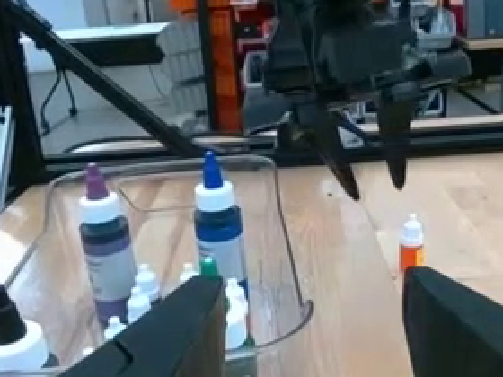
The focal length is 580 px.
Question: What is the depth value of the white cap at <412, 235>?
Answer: 46.8 cm

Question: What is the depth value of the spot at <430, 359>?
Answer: 9.2 cm

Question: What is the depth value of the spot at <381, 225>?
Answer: 55.7 cm

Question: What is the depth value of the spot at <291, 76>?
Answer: 42.8 cm

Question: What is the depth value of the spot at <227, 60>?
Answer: 260.9 cm

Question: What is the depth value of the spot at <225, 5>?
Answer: 250.8 cm

